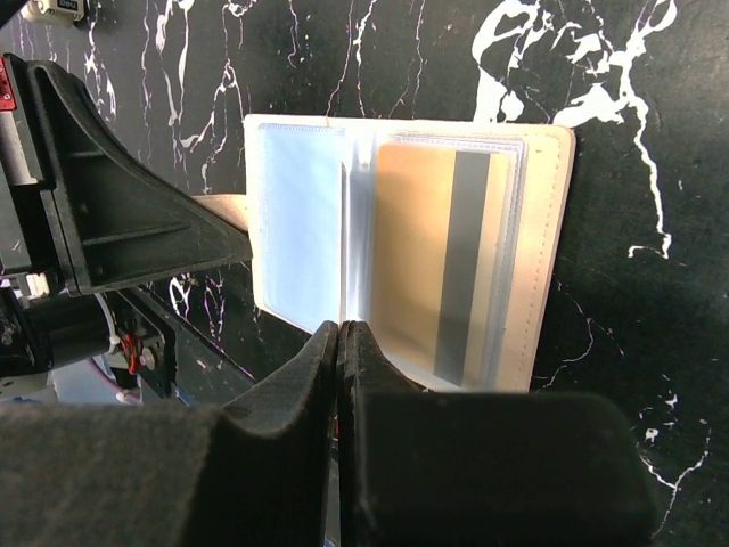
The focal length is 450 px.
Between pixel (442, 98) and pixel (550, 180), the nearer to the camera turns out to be pixel (550, 180).
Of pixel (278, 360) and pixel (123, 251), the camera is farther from pixel (278, 360).
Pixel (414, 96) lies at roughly 16.5 cm from the camera.
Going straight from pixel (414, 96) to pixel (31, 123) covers 15.3 cm.
